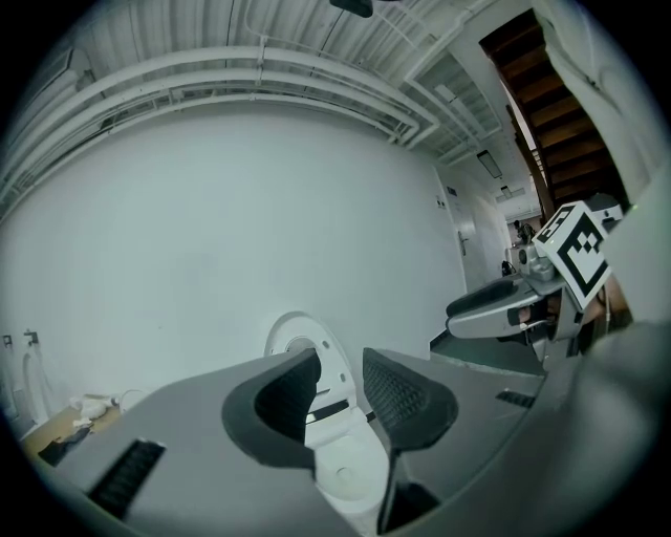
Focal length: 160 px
The surface at (404, 334) vs the surface at (421, 222): is the first one farther from the camera? Answer yes or no. no
Estimate the camera's range to the surface at (360, 378). approximately 0.95 m
Estimate depth: the surface at (295, 232). approximately 0.91 m
What depth does the camera see the surface at (479, 196) at? approximately 2.75 m
